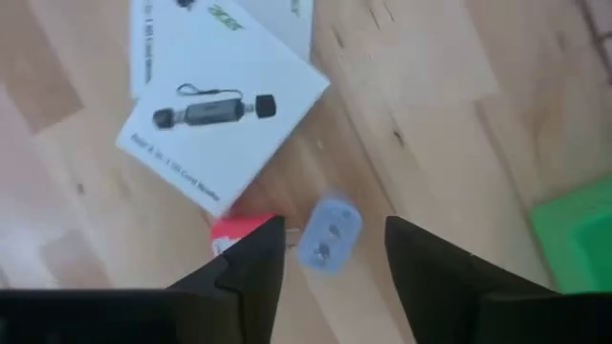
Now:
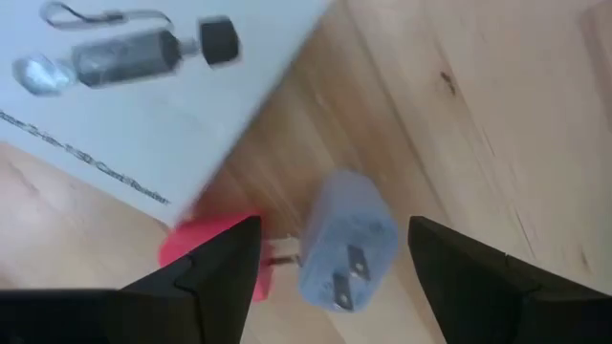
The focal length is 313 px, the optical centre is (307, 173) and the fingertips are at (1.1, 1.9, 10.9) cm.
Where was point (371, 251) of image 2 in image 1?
[343, 229]
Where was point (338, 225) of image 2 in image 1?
[324, 212]
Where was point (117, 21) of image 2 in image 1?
[213, 93]
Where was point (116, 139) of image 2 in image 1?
[197, 157]
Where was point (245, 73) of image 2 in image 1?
[277, 123]
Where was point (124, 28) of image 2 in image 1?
[217, 96]
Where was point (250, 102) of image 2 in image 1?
[277, 140]
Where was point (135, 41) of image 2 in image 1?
[221, 103]
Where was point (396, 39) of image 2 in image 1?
[367, 111]
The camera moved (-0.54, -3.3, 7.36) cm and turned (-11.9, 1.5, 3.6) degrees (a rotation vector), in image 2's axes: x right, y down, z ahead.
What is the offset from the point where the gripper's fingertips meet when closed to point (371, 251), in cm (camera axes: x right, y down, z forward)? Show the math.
In image 1: (343, 229)
Lens distortion: small
Without the rotation = (343, 229) rotated by (11.9, -1.5, -3.6) degrees = (336, 161)
Disparity in y = 161 - 251 = -90 px
Pixels from centre = 161 - 173 = -12 px
Depth = (focal length * move down - pixels from centre * move ahead) / disparity = (313 * (-3.3) - (-12) * 7.36) / (-90) = (-1032.9 - (-88.32)) / (-90) = -944.58 / (-90) = 10.5 cm
Right of the camera = (x - centre x) * depth / focal length = (371 - 307) * 10.5 / 313 = 2.1 cm
Down from the camera = (y - centre y) * depth / focal length = (251 - 173) * 10.5 / 313 = 2.6 cm
Offset = (right, down, depth) - fingertips = (2.1, 2.6, 10.5) - (1.1, 1.9, 10.9) = (1.0, 0.7, -0.4) cm
Between the fingers? yes
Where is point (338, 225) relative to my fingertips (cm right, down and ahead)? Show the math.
In image 1: (324, 212)
Lens distortion: small
Without the rotation = (324, 212) rotated by (11.9, -1.5, -3.6) degrees = (316, 146)
Disparity in y = 146 - 225 = -79 px
Pixels from centre = 146 - 173 = -27 px
Depth = (focal length * move down - pixels from centre * move ahead) / disparity = (313 * (-3.3) - (-27) * 7.36) / (-79) = (-1032.9 - (-198.72)) / (-79) = -834.18 / (-79) = 10.6 cm
Right of the camera = (x - centre x) * depth / focal length = (338 - 307) * 10.6 / 313 = 1.0 cm
Down from the camera = (y - centre y) * depth / focal length = (225 - 173) * 10.6 / 313 = 1.8 cm
Offset = (right, down, depth) - fingertips = (1.0, 1.8, 10.6) - (1.1, 1.9, 10.9) = (-0.1, -0.1, -0.3) cm
Between the fingers? yes
